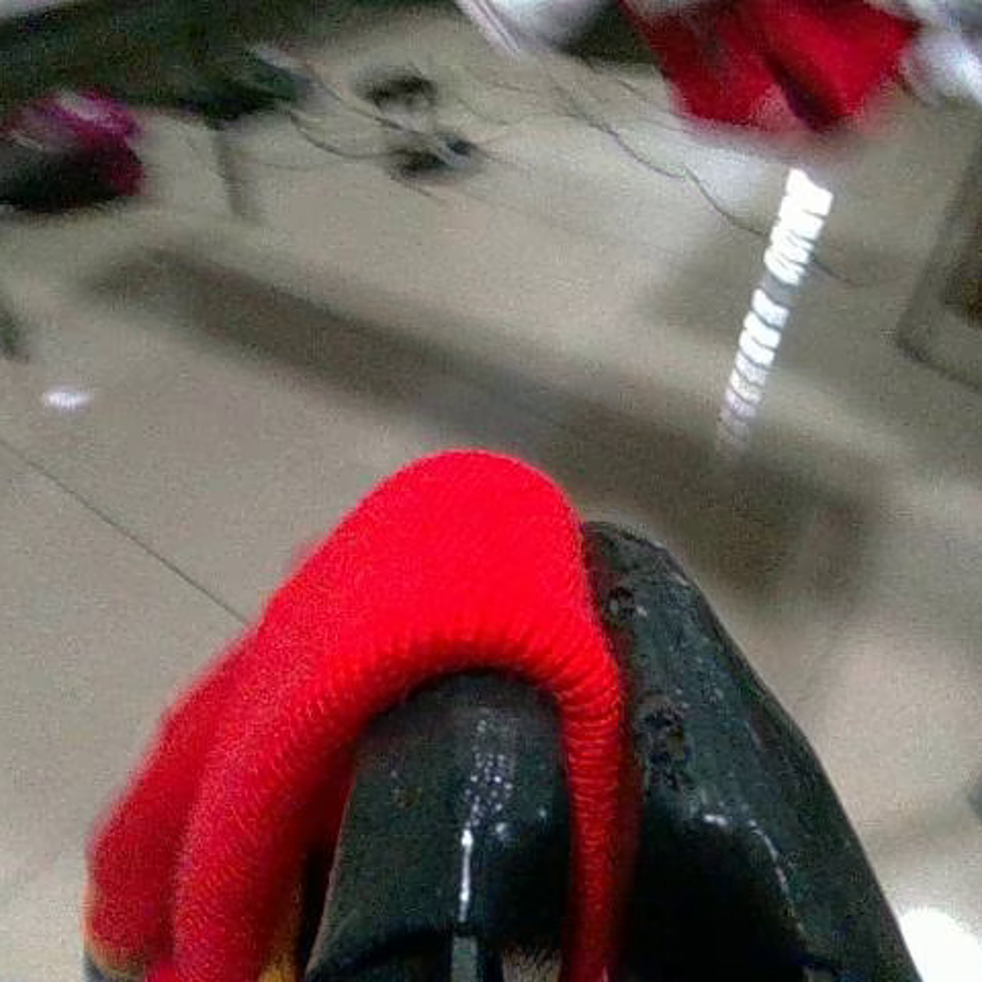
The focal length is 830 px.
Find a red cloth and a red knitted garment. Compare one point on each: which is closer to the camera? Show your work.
Red cloth: at (776, 66), depth ≈ 45.4 cm
Red knitted garment: at (453, 571), depth ≈ 6.6 cm
Comparison: 6.6 < 45.4
Closer: red knitted garment
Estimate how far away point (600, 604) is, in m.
0.075
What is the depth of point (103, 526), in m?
1.099
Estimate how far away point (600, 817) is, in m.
0.060
